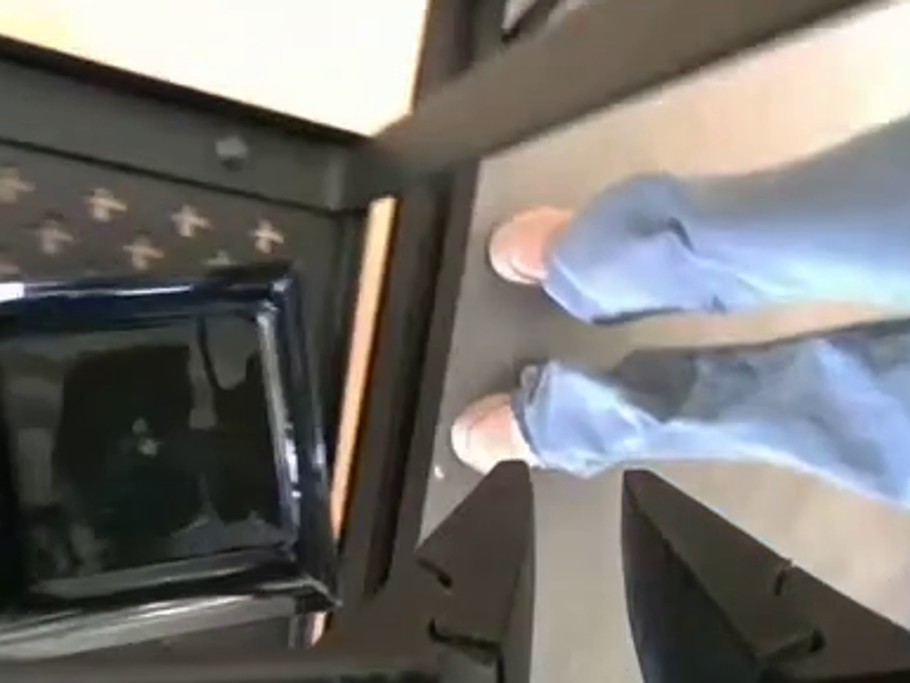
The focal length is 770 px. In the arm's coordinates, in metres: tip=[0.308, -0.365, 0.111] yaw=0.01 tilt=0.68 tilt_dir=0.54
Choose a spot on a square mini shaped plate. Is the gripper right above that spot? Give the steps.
Square mini shaped plate: pixel (86, 443)
Going straight down, the gripper lands at: (351, 439)
Error right in the image ≈ -0.056 m
Error up in the image ≈ 0.003 m
Image right, in the arm's axes = (cos(yaw), sin(yaw)) = (cos(0.01), sin(0.01)) = (1.000, 0.010)
Image up, in the arm's axes = (-sin(yaw), cos(yaw)) = (-0.010, 1.000)
Move = error right × image right + error up × image up = -0.056 × (1.000, 0.010) + 0.003 × (-0.010, 1.000) = (-0.056, 0.002) m
Goal = tip + move = (0.308, -0.365) + (-0.056, 0.002) = (0.252, -0.363) m
Distance to move = √((-0.056)² + 0.002²) = 0.056 m
Lined up (within 0.02 m)? 0.056 ≥ 0.02, so no
